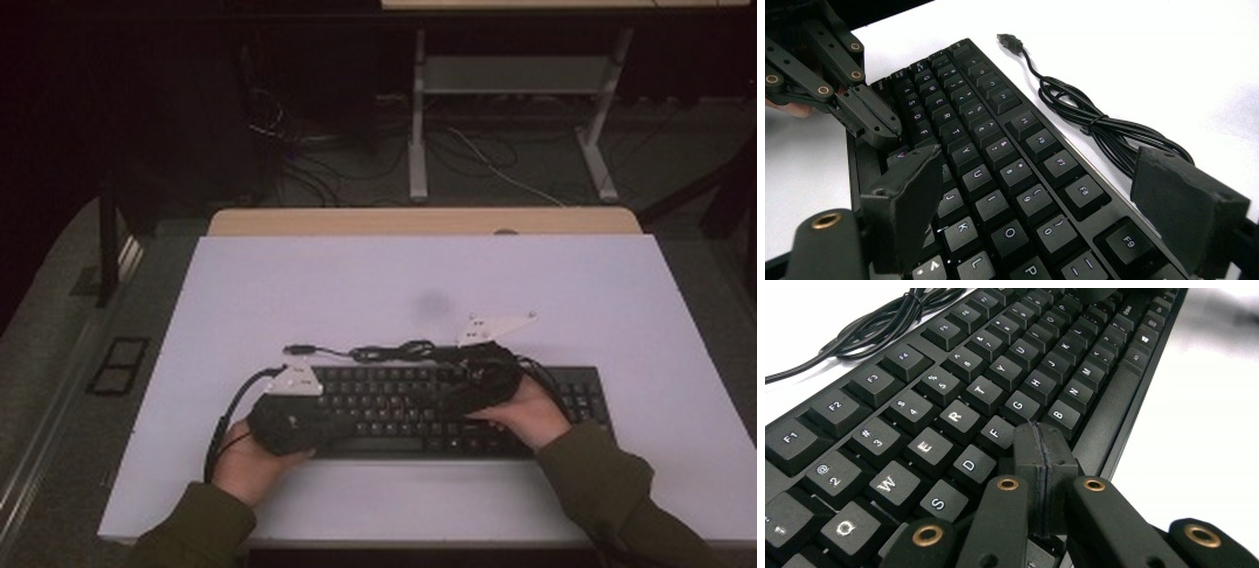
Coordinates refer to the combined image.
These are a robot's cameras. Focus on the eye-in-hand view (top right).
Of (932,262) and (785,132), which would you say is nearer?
(932,262)

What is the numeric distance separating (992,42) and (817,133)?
0.612 ft

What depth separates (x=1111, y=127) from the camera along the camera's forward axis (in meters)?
0.15

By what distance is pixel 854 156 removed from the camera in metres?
0.17

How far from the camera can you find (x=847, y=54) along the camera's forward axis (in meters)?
0.16

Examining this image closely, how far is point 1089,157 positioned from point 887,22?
353 mm

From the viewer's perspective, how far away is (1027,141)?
0.476 ft

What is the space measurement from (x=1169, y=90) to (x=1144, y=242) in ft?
0.40

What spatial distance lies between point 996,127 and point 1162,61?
145 millimetres

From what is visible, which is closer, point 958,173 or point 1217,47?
point 958,173

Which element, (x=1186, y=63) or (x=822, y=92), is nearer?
(x=822, y=92)

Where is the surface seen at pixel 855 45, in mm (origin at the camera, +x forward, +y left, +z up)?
(167, 104, 63)

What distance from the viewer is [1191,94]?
17.2cm

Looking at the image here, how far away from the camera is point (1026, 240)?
4.36 inches

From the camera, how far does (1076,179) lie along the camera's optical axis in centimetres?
12.5

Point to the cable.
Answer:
(1091, 124)

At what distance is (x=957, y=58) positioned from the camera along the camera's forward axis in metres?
0.23

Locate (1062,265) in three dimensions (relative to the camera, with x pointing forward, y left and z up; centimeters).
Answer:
(10.2, -2.1, -5.1)
